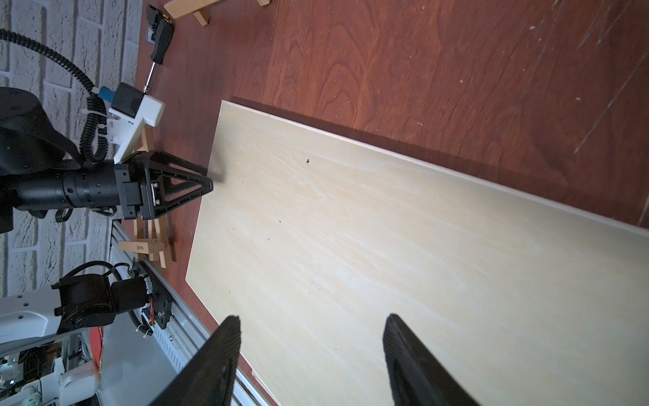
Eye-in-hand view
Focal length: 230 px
The depth of point (208, 368) is 68 millimeters.
In the depth comparison of point (223, 147) and point (415, 226), the closer one is point (415, 226).
Going straight from point (415, 226) to point (378, 367) covers 131 millimeters.
Measured from the camera, point (378, 367) is 216 millimeters away.
In this image, the depth of point (561, 19) is roughly 147 millimeters.
The distance between the lens and point (144, 275) is 504 millimeters.
The distance between the lens and point (180, 349) is 438 millimeters.
